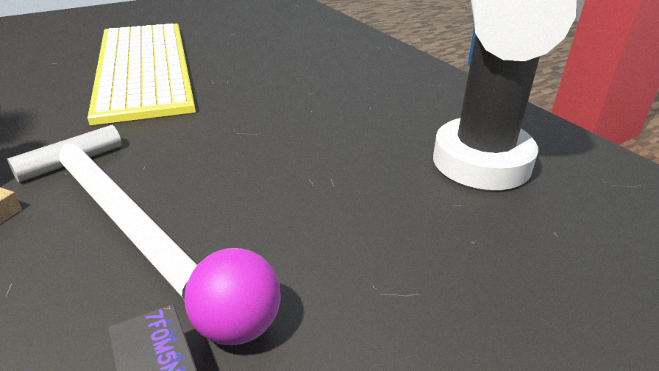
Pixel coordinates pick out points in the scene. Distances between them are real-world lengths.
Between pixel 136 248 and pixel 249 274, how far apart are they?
0.532 ft

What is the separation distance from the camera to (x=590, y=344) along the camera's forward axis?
357 millimetres

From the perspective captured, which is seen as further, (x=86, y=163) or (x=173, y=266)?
(x=86, y=163)

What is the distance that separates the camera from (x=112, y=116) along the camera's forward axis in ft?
2.027

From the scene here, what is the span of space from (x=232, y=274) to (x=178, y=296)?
9.5cm

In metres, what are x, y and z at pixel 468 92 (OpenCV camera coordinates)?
(0.141, -0.094, 0.497)

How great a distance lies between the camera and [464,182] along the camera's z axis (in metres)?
0.514

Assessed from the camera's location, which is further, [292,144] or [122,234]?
[292,144]

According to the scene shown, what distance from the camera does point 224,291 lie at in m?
0.316

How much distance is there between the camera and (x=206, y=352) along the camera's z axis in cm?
34.8

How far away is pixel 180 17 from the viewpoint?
0.997 meters

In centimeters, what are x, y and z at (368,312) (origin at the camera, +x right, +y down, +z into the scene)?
(3.0, 9.8, 37.9)

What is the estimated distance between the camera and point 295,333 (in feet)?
1.189

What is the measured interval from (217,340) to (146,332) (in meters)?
0.045

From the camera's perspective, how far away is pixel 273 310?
0.335 m

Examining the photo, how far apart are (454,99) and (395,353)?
0.442m

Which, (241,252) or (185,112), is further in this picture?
(185,112)
